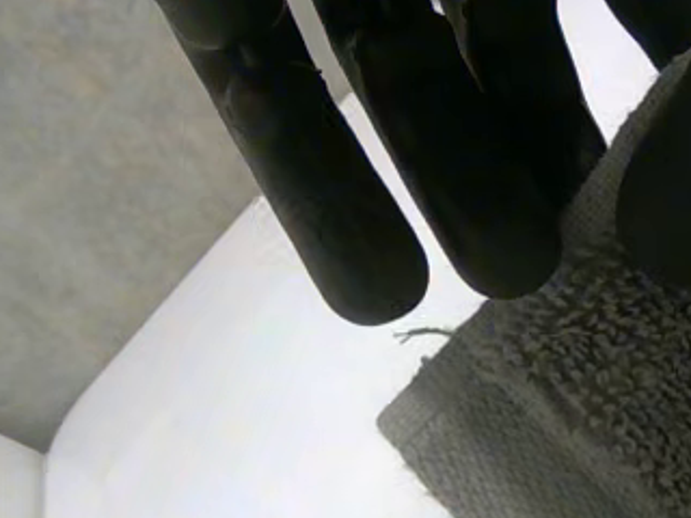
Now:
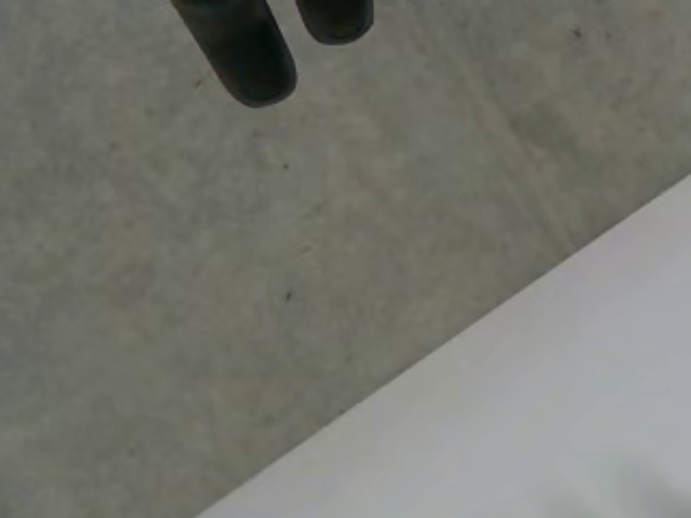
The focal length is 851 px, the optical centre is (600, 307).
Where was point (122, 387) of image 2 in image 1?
[99, 140]
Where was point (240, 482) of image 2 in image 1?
[241, 209]
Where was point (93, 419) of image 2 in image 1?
[83, 177]
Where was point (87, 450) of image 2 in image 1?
[88, 207]
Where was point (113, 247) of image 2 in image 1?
out of view
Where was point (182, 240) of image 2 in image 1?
out of view
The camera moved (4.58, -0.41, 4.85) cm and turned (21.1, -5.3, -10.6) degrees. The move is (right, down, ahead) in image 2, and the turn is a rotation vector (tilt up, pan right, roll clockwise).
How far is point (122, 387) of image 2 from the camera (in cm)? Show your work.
In image 1: (99, 140)
Lens distortion: small
Without the rotation = (99, 140) rotated by (-21.1, 5.3, 10.6) degrees = (217, 379)
Parallax in x = 217 - 122 = 95 px
Pixels from centre = 217 - 600 = -383 px
Depth = (focal length * move right - pixels from centre * move ahead) / parallax = (851 * 4.58 - (-383) * 4.85) / 95 = (3897.58 - (-1857.55)) / 95 = 5755.13 / 95 = 60.6 cm
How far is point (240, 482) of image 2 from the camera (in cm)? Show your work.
In image 1: (241, 209)
Lens distortion: small
Without the rotation = (241, 209) rotated by (-21.1, 5.3, 10.6) degrees = (322, 467)
Parallax in x = 322 - 240 = 82 px
Pixels from centre = 322 - 600 = -278 px
Depth = (focal length * move right - pixels from centre * move ahead) / parallax = (851 * 4.58 - (-278) * 4.85) / 82 = (3897.58 - (-1348.3)) / 82 = 5245.88 / 82 = 64.0 cm
